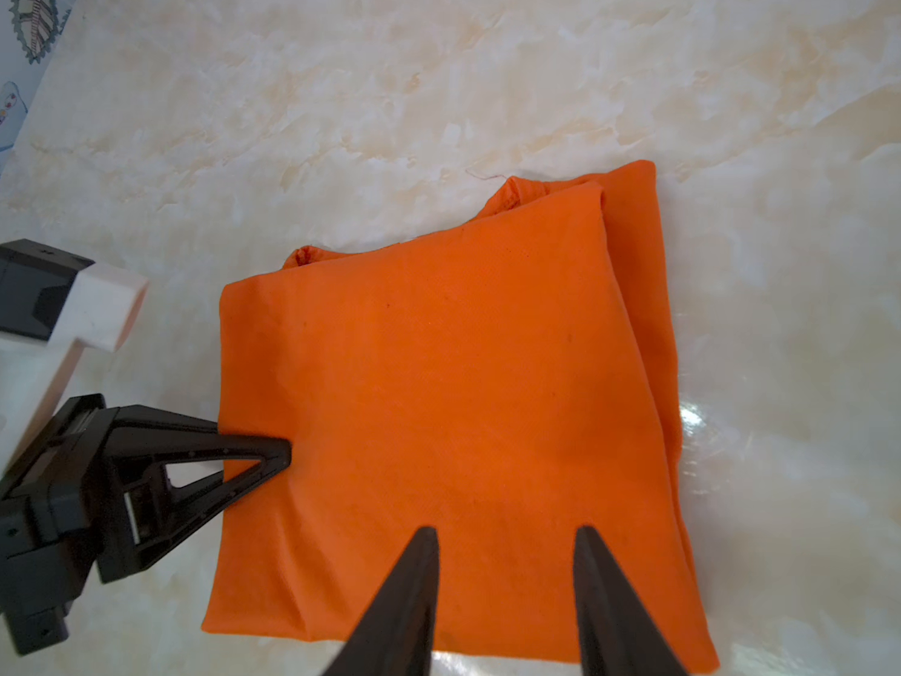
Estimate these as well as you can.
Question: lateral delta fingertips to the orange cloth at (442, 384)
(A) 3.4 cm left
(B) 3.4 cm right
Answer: A

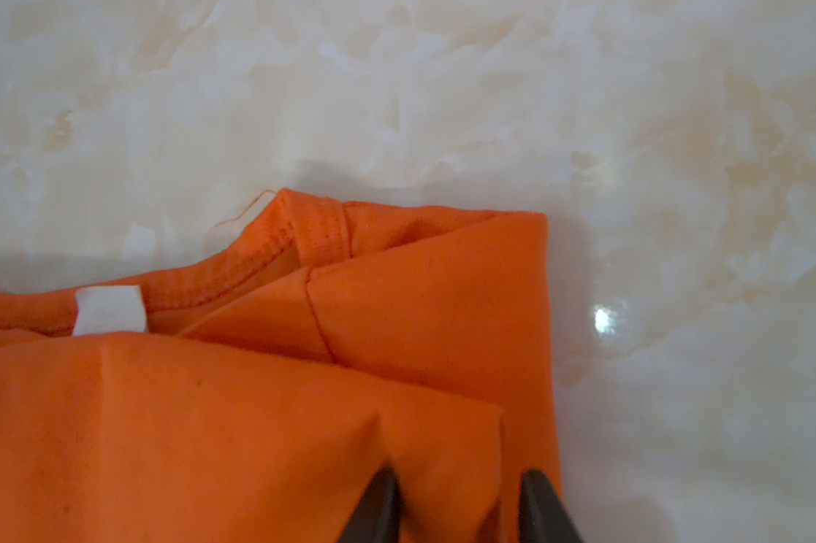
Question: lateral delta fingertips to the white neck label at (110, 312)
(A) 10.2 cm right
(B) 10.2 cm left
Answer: B

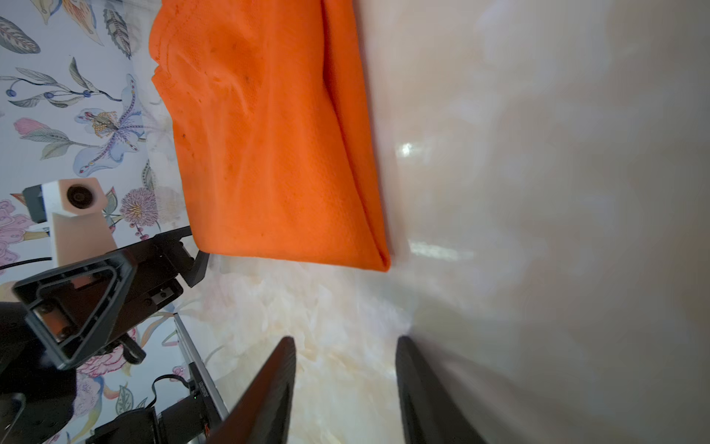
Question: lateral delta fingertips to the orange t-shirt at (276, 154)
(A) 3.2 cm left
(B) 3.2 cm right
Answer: A

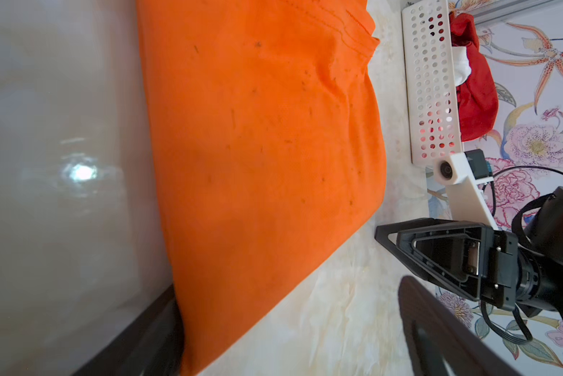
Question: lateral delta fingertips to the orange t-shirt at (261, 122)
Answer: 1.6 cm left

